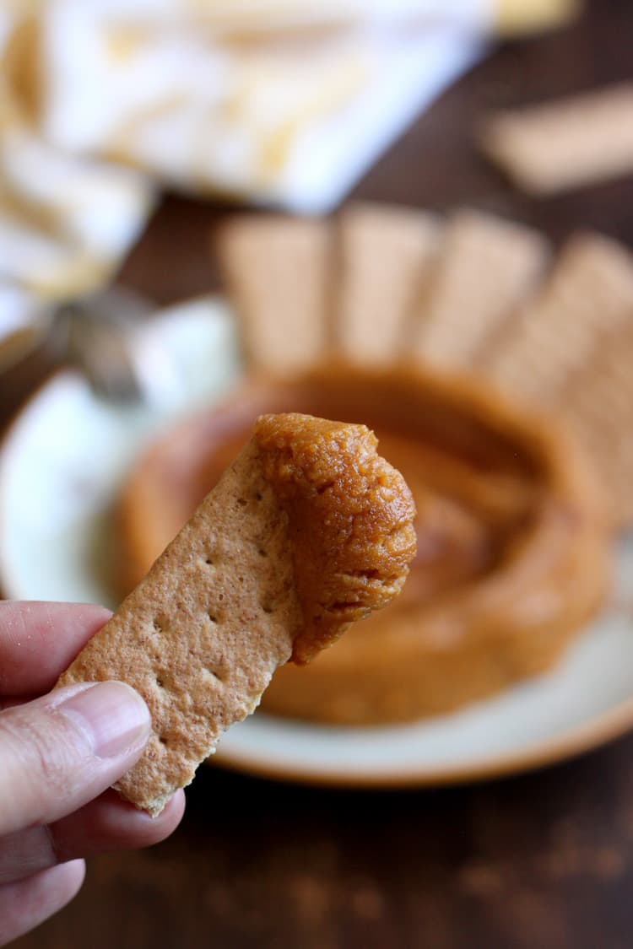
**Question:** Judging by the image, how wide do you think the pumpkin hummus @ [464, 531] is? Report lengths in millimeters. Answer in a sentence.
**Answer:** Side to side, the width of the pumpkin hummus @ [464, 531] is about 123 millimeters.

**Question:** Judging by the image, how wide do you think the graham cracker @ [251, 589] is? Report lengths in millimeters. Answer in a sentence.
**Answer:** Side to side, the width of the graham cracker @ [251, 589] is about 28 millimeters.

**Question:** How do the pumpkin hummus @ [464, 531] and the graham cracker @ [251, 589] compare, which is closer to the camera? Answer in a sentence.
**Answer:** Looking at the pumpkin hummus @ [464, 531] and the graham cracker @ [251, 589], what sits nearer the lens is the graham cracker.

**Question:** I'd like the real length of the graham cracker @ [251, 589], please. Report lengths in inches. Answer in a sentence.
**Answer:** The actual length of the graham cracker @ [251, 589] is close to 2.6 inches.

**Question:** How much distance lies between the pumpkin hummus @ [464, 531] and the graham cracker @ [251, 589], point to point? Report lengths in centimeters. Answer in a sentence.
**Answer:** The straight-line distance between the pumpkin hummus @ [464, 531] and the graham cracker @ [251, 589] is 18.2 centimeters.

